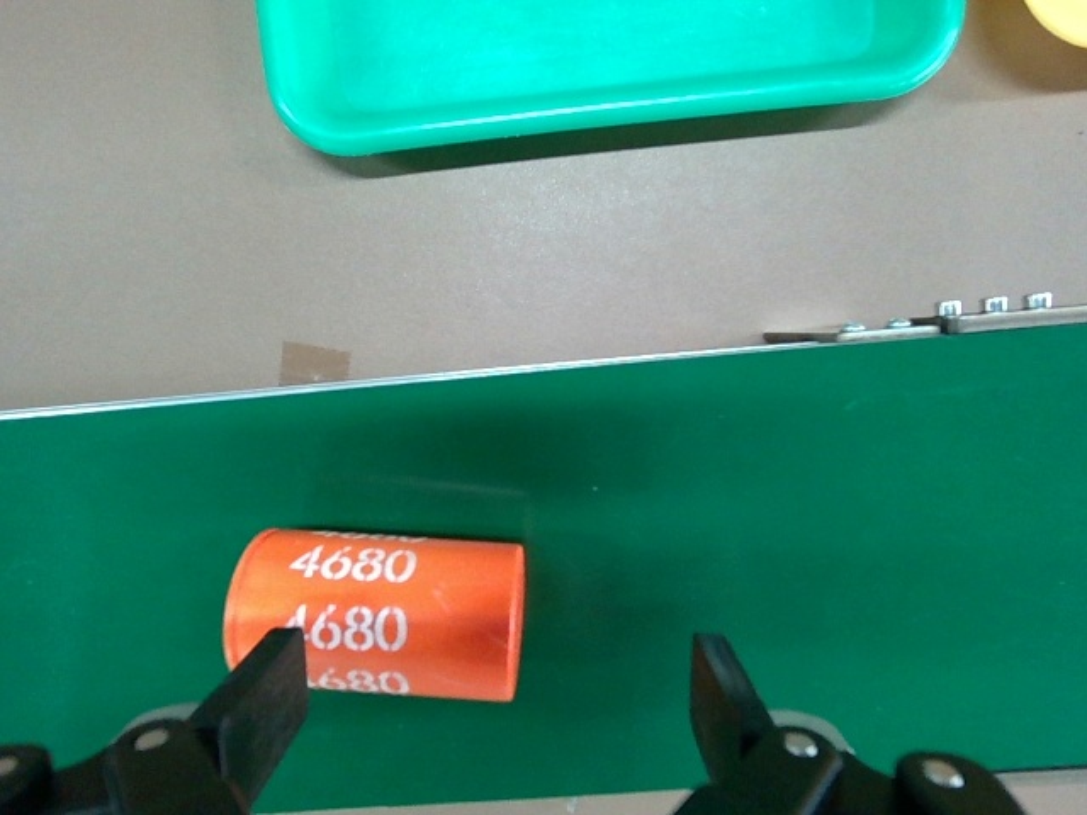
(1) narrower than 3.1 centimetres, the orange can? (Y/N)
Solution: N.
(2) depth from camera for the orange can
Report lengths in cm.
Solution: Approximately 18.2 centimetres.
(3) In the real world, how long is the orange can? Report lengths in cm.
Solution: Approximately 8.5 centimetres.
